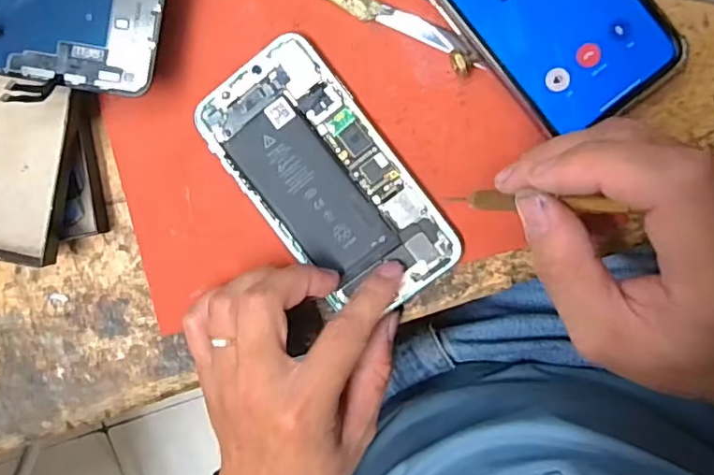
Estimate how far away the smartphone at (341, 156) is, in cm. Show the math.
Opposite edges: (239, 68), (414, 296)
True size across the line of sight ≈ 15.2 cm
Size in pixels = √((414 − 239)² + (296 − 68)²) = 287 px
Focal length ≈ 580 px
Depth = focal length × true size ÷ size in pixels = 580 × 15.2 ÷ 287 = 30.7 cm
